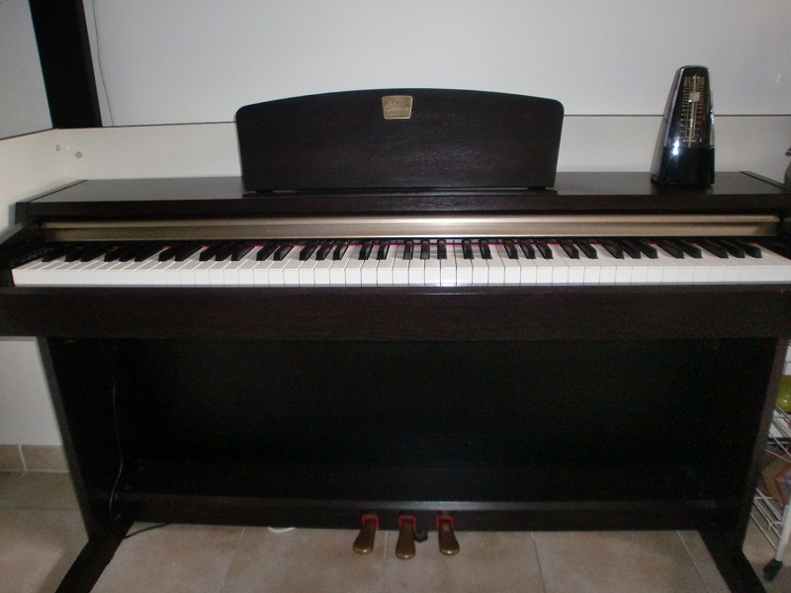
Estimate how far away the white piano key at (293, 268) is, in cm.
102.9
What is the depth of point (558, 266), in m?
0.991
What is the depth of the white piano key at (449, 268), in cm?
101.2
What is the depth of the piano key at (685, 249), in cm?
100.8
